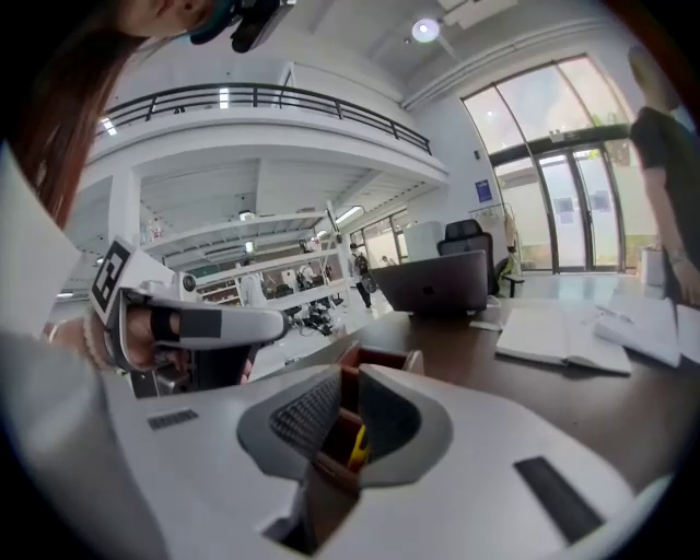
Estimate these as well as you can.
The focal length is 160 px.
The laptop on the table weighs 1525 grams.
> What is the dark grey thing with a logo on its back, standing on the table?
It is an open laptop seen from behind.
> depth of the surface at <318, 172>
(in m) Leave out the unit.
2.43
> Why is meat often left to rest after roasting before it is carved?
Resting lets the juices settle back into the meat, so less runs out when it is cut.
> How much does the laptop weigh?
The laptop weighs 1525 grams.
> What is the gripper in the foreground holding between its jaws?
Nothing, it's empty.
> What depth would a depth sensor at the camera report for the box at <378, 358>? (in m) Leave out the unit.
0.21
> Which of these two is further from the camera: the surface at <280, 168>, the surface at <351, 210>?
surface at <351, 210>
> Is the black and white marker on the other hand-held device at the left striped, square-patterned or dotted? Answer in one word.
Square-patterned
